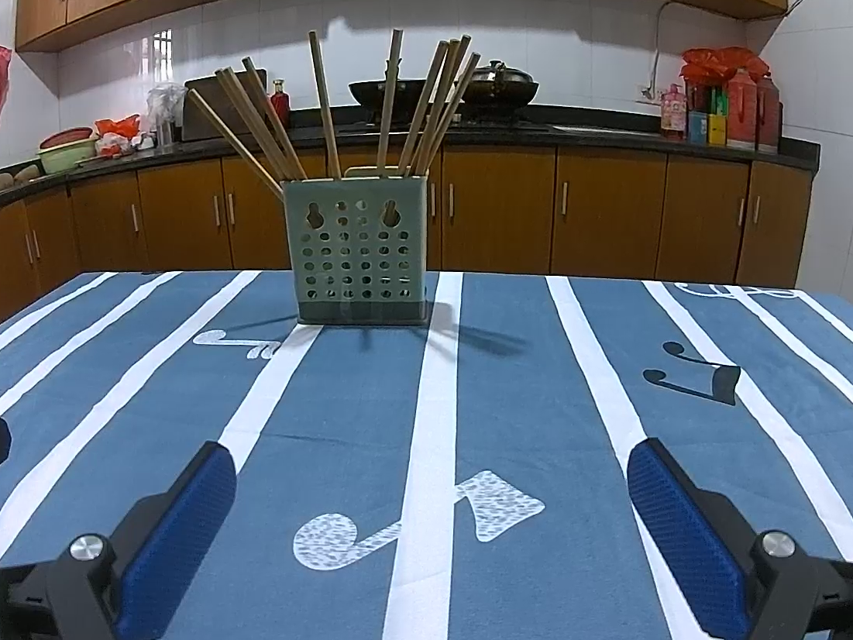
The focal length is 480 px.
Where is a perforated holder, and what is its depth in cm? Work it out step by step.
Location: (355, 230)
Edge pixels: (289, 247), (425, 244)
Size in the image = √((425 - 289)² + (247 - 244)²) = 136 px
Physical size ≈ 12.8 cm
Distance = focal length · physical size / size in the image = 480 · 12.8 / 136 = 45.2 cm
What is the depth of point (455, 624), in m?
0.179
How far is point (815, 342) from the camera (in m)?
0.418
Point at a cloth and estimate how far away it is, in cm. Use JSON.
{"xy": [432, 580], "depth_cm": 20.2}
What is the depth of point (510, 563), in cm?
21.0
